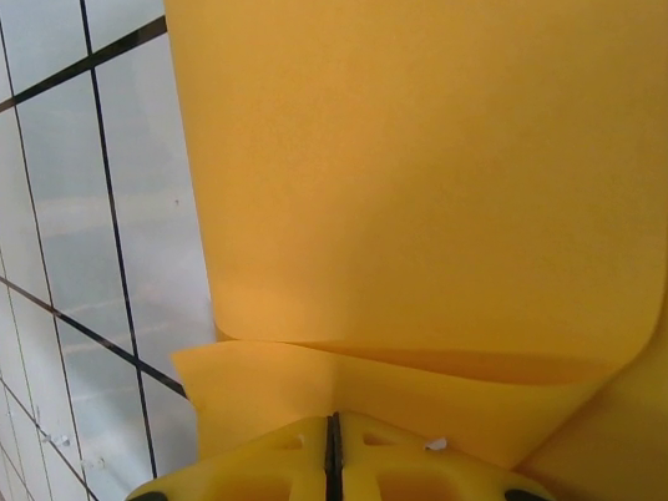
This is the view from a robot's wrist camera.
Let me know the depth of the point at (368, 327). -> It's roughly 0.09 meters from the lens.
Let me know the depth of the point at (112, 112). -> It's roughly 0.15 meters from the lens.
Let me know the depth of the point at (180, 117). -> It's roughly 0.12 meters from the lens.
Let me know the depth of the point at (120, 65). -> It's roughly 0.14 meters from the lens.
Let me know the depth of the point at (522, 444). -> It's roughly 0.07 meters from the lens.
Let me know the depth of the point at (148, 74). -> It's roughly 0.13 meters from the lens.
